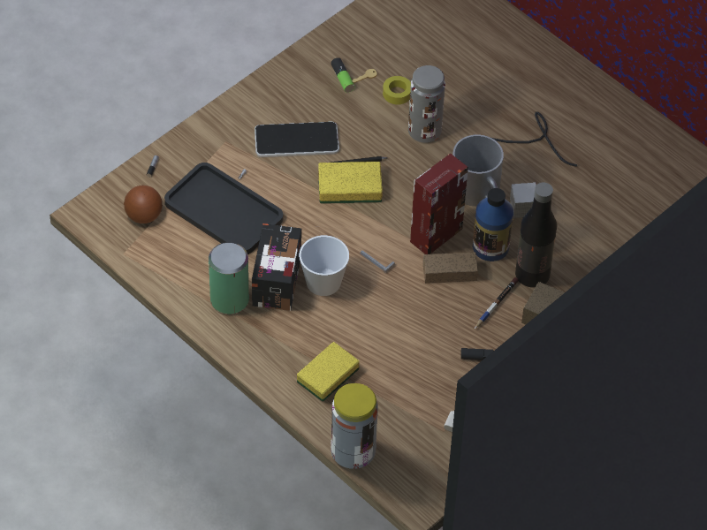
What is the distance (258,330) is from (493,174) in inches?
19.63

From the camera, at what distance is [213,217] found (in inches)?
167.66

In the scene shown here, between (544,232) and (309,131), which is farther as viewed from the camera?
(309,131)

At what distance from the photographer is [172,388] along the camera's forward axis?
508.7 centimetres

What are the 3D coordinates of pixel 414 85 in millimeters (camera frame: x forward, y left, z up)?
(4270, -108, 315)

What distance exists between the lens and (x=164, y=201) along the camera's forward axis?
427.2 cm

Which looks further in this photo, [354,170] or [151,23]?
[151,23]

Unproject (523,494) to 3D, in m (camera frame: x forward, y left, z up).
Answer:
(3.885, -0.271, -0.365)

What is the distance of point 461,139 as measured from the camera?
13.992 ft

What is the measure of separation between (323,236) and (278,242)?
0.251 feet

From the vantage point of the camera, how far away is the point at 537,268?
4142 millimetres

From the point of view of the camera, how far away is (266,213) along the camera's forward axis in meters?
4.267

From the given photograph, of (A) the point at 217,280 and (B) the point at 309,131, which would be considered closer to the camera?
(A) the point at 217,280

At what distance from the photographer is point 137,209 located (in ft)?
13.790

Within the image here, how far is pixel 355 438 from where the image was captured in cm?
387.8

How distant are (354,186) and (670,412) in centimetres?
67.3

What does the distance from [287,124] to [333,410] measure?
71.6 cm
